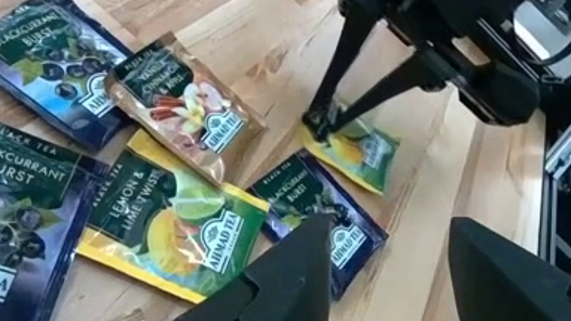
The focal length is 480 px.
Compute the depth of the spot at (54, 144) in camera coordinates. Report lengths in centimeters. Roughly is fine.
From the viewpoint of this photo, the spot at (54, 144) is 22 centimeters away.

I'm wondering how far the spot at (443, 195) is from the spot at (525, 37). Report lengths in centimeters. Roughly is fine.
The direct distance between the spot at (525, 37) and the spot at (443, 195) works out to 34 centimeters.

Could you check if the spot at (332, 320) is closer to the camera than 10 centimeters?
No

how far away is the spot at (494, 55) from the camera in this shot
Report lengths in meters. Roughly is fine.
The distance from the camera to the spot at (494, 55) is 0.53 meters.

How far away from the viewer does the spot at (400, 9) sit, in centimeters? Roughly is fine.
The spot at (400, 9) appears at a camera distance of 27 centimeters.

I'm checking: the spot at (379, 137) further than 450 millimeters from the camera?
No

